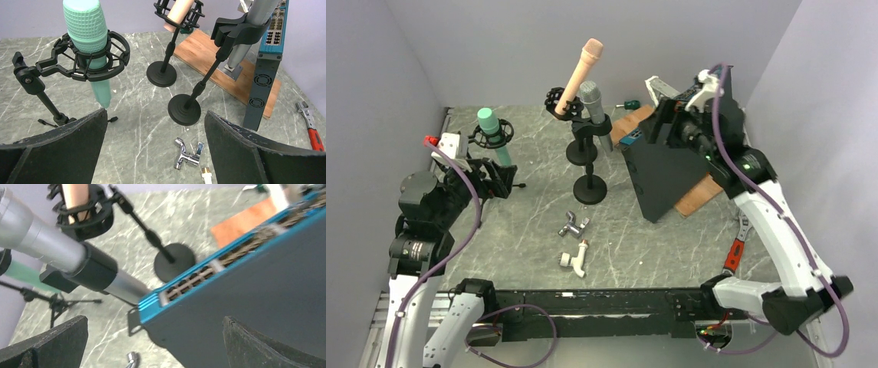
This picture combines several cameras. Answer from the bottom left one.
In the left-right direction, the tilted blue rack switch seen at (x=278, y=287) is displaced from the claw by thirteen centimetres to the right.
